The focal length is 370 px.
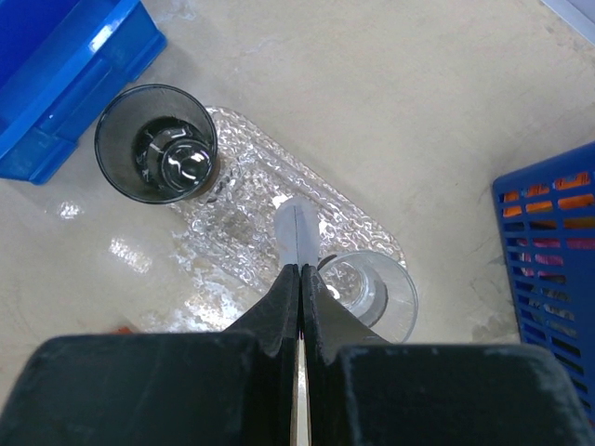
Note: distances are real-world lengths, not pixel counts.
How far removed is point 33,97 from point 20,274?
0.17 metres

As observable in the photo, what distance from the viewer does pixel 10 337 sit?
0.35 meters

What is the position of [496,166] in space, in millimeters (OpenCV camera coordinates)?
(205, -66, 388)

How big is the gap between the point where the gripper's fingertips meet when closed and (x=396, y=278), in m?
0.15

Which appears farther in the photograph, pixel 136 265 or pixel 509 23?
pixel 509 23

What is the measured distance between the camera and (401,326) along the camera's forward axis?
27.2 centimetres

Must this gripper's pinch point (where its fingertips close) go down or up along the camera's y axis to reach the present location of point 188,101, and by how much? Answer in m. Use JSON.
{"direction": "up", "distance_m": 0.107}

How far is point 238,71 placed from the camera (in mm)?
363

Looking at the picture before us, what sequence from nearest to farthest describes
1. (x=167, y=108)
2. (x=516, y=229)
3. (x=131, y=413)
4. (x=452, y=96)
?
(x=131, y=413) → (x=167, y=108) → (x=516, y=229) → (x=452, y=96)

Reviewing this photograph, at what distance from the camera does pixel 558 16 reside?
1.285ft

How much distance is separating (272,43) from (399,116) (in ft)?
0.49

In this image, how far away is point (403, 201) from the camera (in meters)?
0.38

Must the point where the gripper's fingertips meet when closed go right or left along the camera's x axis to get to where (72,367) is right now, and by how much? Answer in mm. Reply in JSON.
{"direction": "left", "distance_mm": 19}

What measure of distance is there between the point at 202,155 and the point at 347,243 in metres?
0.16

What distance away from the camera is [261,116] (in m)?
0.37

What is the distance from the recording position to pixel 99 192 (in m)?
0.35

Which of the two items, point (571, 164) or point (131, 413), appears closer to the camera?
point (131, 413)

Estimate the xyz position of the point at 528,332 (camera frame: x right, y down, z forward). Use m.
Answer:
(0.228, 0.106, 0.368)

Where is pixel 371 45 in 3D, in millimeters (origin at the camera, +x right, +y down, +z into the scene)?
(68, -188, 374)

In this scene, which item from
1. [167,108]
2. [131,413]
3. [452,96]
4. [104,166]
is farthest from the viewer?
[452,96]

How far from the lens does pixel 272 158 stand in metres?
0.36

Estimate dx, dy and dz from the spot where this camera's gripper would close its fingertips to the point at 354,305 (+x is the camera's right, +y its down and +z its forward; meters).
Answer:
(0.050, 0.057, 0.211)

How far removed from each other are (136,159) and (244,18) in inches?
7.39

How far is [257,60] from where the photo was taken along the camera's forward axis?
0.36m

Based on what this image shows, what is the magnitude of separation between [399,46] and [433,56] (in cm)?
3.8

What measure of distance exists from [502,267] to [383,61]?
0.825ft

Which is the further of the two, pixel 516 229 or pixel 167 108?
pixel 516 229
